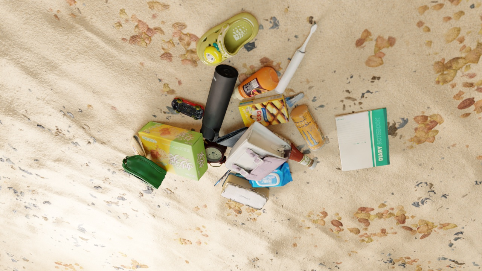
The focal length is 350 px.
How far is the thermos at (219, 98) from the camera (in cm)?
103.3
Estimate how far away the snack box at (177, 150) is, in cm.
114.2
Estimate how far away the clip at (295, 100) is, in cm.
102.1
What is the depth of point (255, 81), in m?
0.96
